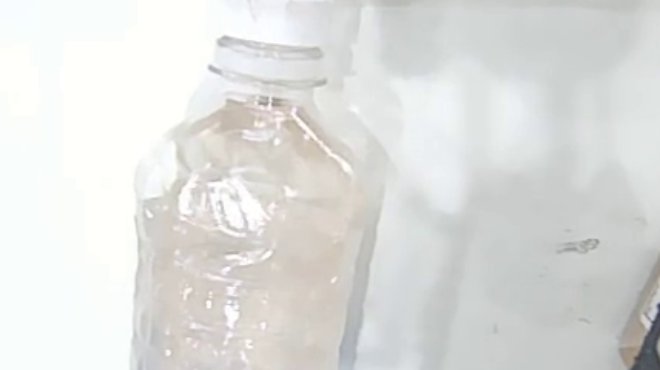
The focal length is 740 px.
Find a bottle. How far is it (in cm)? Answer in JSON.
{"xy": [252, 204], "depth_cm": 19.7}
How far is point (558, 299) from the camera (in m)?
0.242
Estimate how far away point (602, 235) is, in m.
0.231
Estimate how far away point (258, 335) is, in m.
0.210
